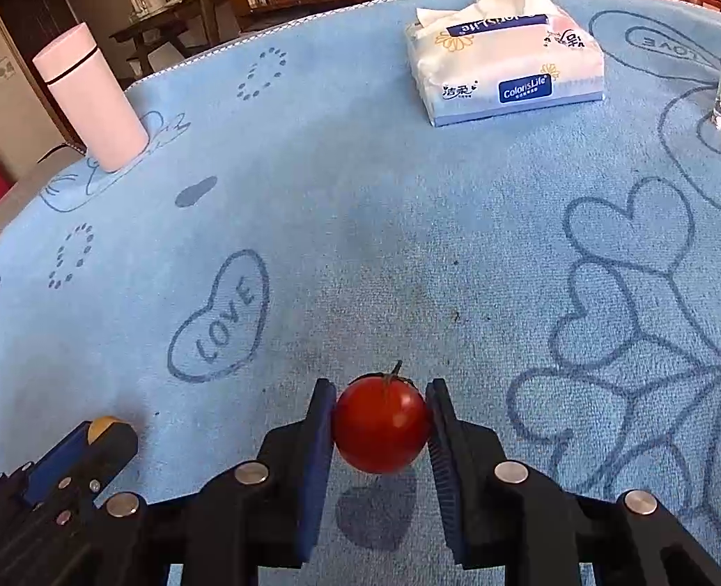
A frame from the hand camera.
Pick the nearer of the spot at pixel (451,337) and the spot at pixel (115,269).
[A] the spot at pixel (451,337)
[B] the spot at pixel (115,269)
A
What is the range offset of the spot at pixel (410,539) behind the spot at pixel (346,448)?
0.9 inches
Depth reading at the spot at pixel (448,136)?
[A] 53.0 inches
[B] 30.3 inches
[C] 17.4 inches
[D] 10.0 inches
D
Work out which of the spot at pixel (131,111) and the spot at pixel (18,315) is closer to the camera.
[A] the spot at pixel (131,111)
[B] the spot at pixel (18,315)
B
